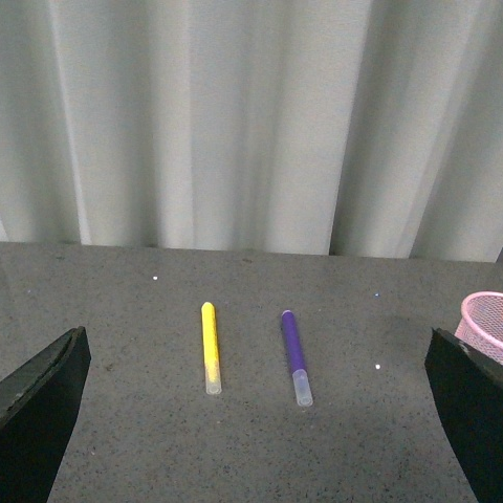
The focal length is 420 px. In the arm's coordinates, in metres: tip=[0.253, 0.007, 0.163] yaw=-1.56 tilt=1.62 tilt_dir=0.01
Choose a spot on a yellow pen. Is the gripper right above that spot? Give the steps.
Yellow pen: pixel (211, 347)
Where the gripper would land: below the image
Error right in the image ≈ -0.005 m
Error up in the image ≈ 0.289 m
Image right, in the arm's axes = (cos(yaw), sin(yaw)) = (cos(-1.56), sin(-1.56)) = (0.011, -1.000)
Image up, in the arm's axes = (-sin(yaw), cos(yaw)) = (1.000, 0.011)
Move = error right · image right + error up · image up = -0.005 · (0.011, -1.000) + 0.289 · (1.000, 0.011) = (0.289, 0.008) m
Target = tip + move = (0.253, 0.007) + (0.289, 0.008) = (0.542, 0.015) m
Length of the move = √(0.289² + 0.008²) = 0.289 m
Lined up (within 0.02 m)? 0.289 ≥ 0.02, so no
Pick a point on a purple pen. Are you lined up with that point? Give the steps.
Purple pen: pixel (297, 355)
Where the gripper would land: below the image
Error right in the image ≈ 0.089 m
Error up in the image ≈ 0.275 m
Image right, in the arm's axes = (cos(yaw), sin(yaw)) = (cos(-1.56), sin(-1.56)) = (0.011, -1.000)
Image up, in the arm's axes = (-sin(yaw), cos(yaw)) = (1.000, 0.011)
Move = error right · image right + error up · image up = 0.089 · (0.011, -1.000) + 0.275 · (1.000, 0.011) = (0.276, -0.086) m
Target = tip + move = (0.253, 0.007) + (0.276, -0.086) = (0.529, -0.079) m
Length of the move = √(0.276² + (-0.086)²) = 0.289 m
Lined up (within 0.02 m)? 0.289 ≥ 0.02, so no
